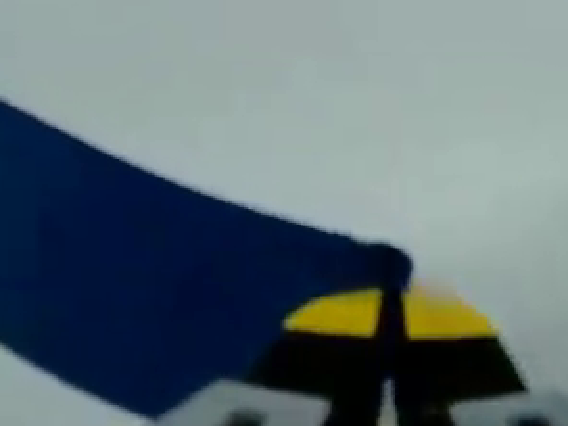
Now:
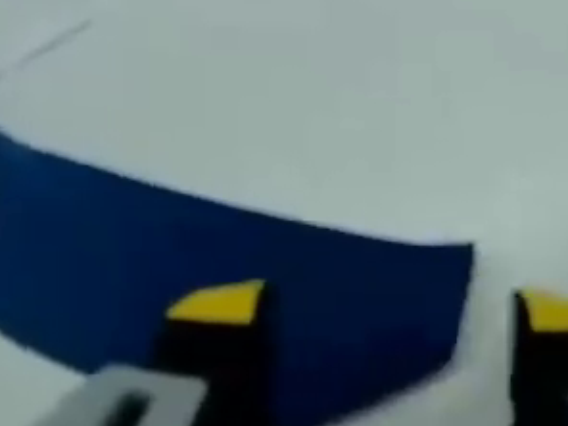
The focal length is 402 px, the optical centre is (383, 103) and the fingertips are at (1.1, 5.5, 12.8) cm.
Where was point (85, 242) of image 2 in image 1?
[19, 205]
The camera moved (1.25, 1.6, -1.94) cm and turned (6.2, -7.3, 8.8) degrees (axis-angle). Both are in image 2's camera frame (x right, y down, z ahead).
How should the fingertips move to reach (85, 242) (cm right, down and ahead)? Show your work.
Same point in image 1: (19, 205)
Lens distortion: too large to triangulate
Depth ≈ 17.7 cm
Right of the camera ≈ -17.4 cm
Down from the camera ≈ 8.1 cm
From the fingertips = (right, down, depth) - fingertips = (-17.4, 8.1, 17.7) - (1.1, 5.5, 12.8) = (-18.5, 2.6, 4.9) cm
Between the fingers? no
